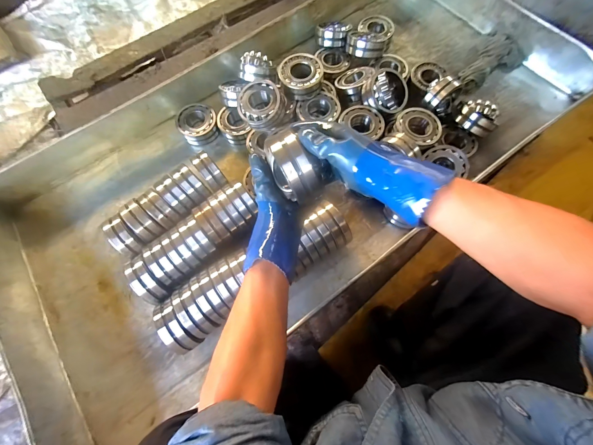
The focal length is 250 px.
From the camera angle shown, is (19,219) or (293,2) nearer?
(19,219)

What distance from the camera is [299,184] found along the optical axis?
360 millimetres

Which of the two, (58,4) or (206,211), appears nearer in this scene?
(206,211)

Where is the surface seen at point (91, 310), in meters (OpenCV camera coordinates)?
(-0.495, 0.213, 0.606)

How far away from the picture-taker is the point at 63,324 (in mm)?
589

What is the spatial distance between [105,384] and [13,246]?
1.392ft

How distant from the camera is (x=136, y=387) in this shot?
21.69 inches

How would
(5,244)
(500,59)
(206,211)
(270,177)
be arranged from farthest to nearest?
(500,59), (5,244), (206,211), (270,177)

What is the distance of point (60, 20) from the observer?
1.150 metres

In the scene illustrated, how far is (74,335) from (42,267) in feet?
0.677

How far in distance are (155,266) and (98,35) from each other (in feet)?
4.073

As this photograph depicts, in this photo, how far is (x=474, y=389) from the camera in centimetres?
25.5

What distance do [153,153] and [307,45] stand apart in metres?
0.615

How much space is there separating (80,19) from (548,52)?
1857 millimetres

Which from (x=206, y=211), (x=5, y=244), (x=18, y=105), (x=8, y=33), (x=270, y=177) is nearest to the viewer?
(x=270, y=177)

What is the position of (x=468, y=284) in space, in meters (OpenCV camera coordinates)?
(0.233, 0.083, 0.341)

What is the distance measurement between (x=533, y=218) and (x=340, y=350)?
54.5 centimetres

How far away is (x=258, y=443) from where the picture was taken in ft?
0.809

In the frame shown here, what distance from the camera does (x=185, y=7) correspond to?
1.176 m

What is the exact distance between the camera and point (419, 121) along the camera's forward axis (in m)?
0.667

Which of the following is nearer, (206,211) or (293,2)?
(206,211)

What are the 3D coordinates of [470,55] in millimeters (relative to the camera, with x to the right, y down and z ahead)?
(587, -563, 848)

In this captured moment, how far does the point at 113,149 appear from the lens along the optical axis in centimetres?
75.1
